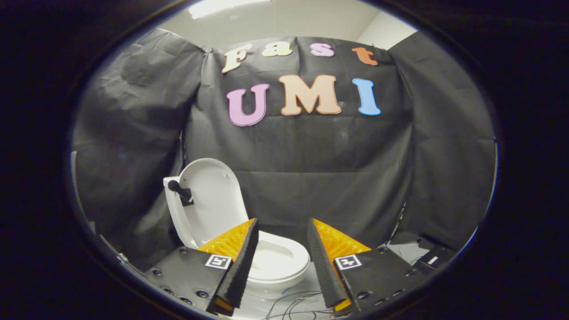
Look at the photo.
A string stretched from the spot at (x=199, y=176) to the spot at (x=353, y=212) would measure 840 millimetres.
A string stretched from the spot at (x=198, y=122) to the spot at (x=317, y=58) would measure 970 millimetres.
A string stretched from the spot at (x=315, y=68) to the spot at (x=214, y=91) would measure 732 millimetres.
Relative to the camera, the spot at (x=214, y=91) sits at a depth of 836 millimetres.
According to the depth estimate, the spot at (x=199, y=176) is 503 millimetres from the camera.
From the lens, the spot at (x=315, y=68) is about 715 millimetres away.
